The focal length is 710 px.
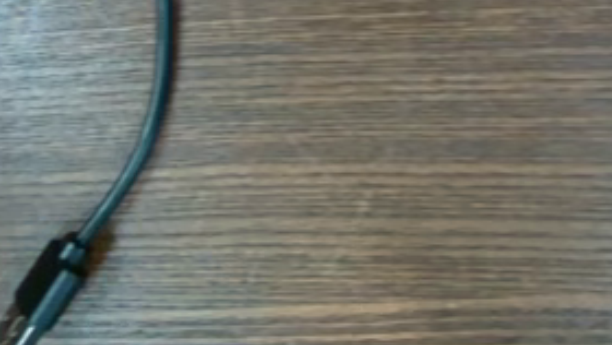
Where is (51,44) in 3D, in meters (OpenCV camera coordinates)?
(-0.059, -0.030, 0.162)

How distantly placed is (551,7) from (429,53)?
2.6cm

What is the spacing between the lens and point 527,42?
0.149 m

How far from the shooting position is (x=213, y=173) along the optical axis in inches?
6.44

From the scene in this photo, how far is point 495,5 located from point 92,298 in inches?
4.58

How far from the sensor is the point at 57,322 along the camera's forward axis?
17.7cm

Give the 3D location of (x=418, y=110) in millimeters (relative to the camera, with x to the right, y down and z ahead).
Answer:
(24, -14, 155)

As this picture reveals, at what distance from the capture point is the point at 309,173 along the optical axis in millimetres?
161

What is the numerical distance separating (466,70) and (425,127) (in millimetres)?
15

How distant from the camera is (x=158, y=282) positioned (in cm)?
17.1

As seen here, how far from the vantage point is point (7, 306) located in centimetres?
17.8

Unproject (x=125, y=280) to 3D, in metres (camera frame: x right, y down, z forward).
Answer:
(-0.044, 0.026, 0.172)

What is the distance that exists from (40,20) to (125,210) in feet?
0.159

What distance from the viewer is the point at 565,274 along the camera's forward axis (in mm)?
158

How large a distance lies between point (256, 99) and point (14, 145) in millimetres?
61

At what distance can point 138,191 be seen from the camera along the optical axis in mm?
167

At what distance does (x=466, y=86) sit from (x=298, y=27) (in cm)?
3.8

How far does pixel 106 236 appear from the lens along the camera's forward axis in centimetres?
17.1
